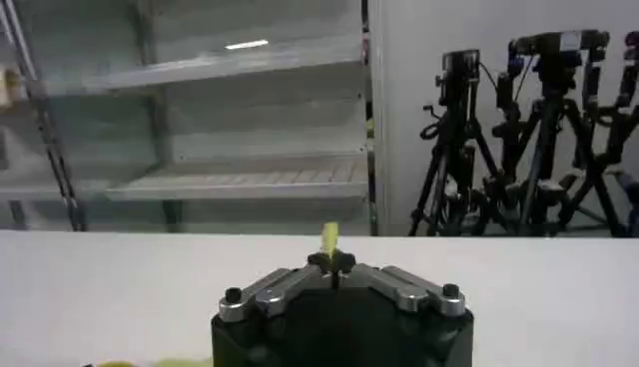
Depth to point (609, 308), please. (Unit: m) approximately 0.303 metres
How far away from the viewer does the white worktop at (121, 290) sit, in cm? approximately 40.4 centimetres
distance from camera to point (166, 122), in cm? approximately 140.6 centimetres
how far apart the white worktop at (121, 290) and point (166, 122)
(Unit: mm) approximately 1163 millimetres
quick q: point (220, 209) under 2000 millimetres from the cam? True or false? true
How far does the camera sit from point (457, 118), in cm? approximately 90.2 centimetres
